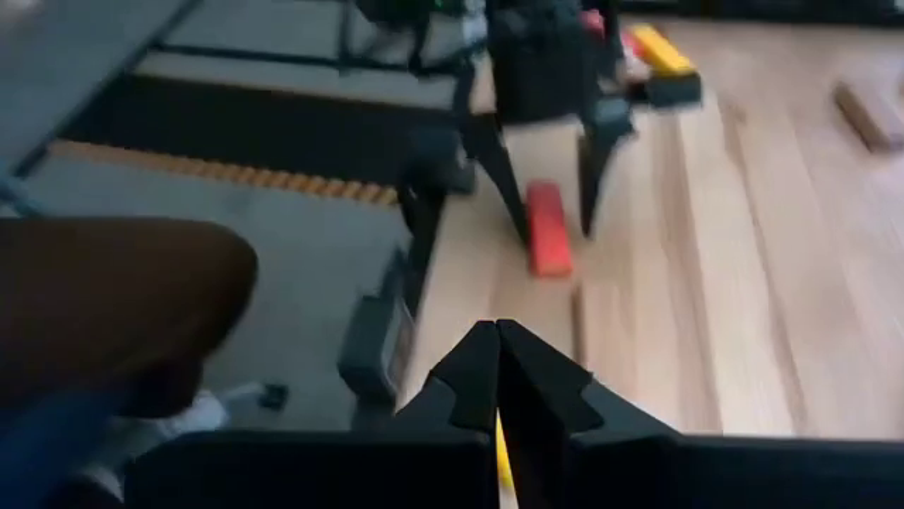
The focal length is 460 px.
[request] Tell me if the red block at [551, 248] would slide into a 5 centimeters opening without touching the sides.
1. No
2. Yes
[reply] 2.
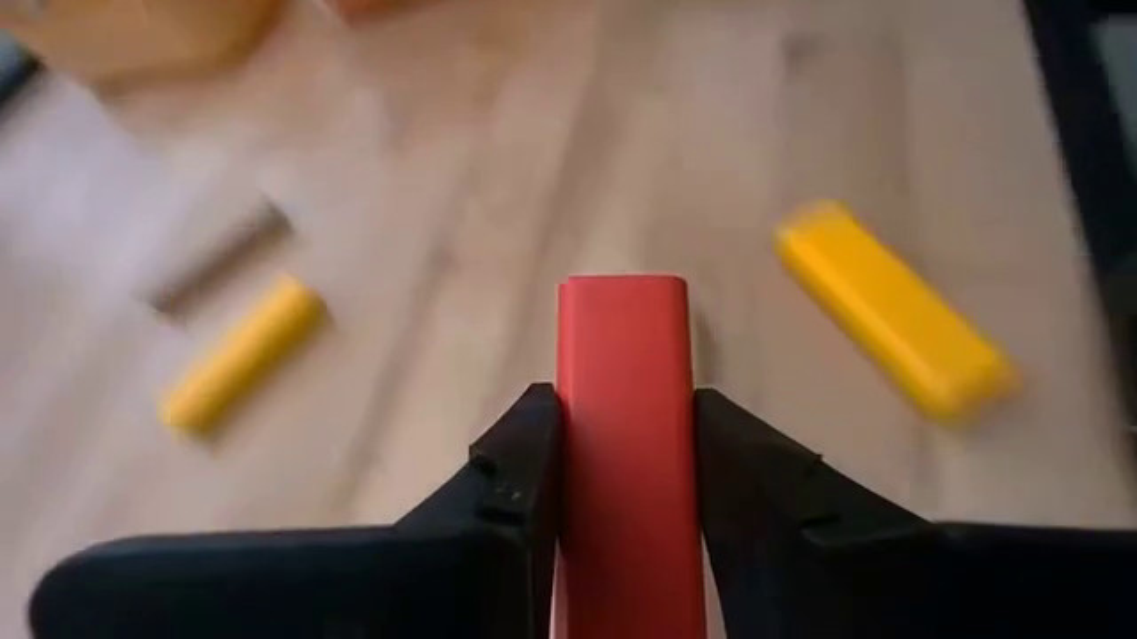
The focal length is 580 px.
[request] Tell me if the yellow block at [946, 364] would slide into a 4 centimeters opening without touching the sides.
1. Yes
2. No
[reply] 1.
